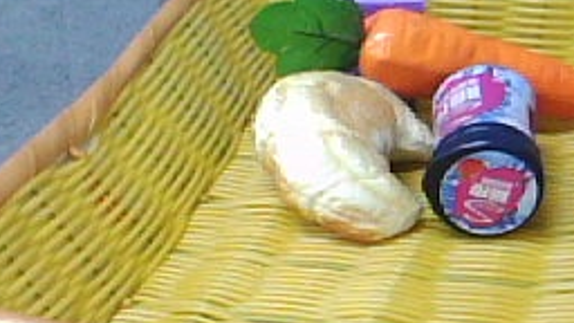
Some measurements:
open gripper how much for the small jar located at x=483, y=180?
1.6in
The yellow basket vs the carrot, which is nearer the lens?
the yellow basket
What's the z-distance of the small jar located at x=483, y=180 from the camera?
17.9in
